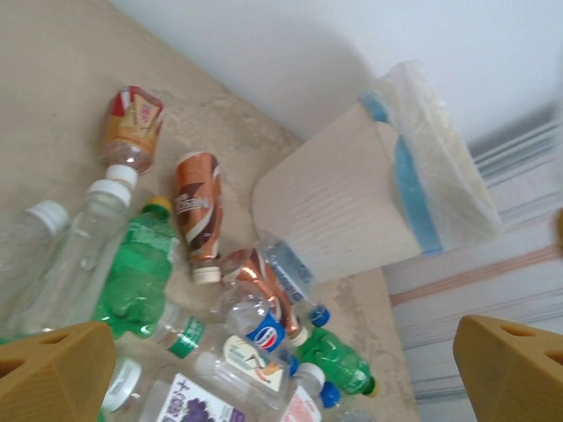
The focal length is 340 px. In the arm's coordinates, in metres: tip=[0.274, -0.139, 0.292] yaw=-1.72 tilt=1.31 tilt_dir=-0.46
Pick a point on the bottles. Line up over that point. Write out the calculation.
Bottles: pixel (136, 273)
Going straight down, the gripper lands: below the picture
Offset right in the picture ~ 0.045 m
Offset up in the picture ~ 0.121 m
Picture right, in the arm's axes = (cos(yaw), sin(yaw)) = (cos(-1.72), sin(-1.72)) = (-0.149, -0.989)
Picture up, in the arm's axes = (-sin(yaw), cos(yaw)) = (0.989, -0.149)
Move = offset right * picture right + offset up * picture up = 0.045 * (-0.149, -0.989) + 0.121 * (0.989, -0.149) = (0.113, -0.063) m
New position = tip + move = (0.274, -0.139) + (0.113, -0.063) = (0.387, -0.202) m
Length of the move = sqrt(0.113**2 + (-0.063)**2) = 0.129 m
Lined up already (within 0.02 m)? 0.129 >= 0.02, so no
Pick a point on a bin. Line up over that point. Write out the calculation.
Bin: pixel (352, 211)
Going straight down, the gripper lands: below the picture
Offset right in the picture ~ 0.246 m
Offset up in the picture ~ 0.254 m
Picture right, in the arm's axes = (cos(yaw), sin(yaw)) = (cos(-1.72), sin(-1.72)) = (-0.149, -0.989)
Picture up, in the arm's axes = (-sin(yaw), cos(yaw)) = (0.989, -0.149)
Move = offset right * picture right + offset up * picture up = 0.246 * (-0.149, -0.989) + 0.254 * (0.989, -0.149) = (0.215, -0.281) m
New position = tip + move = (0.274, -0.139) + (0.215, -0.281) = (0.489, -0.420) m
Length of the move = sqrt(0.215**2 + (-0.281)**2) = 0.354 m
Lined up already (within 0.02 m)? 0.354 >= 0.02, so no
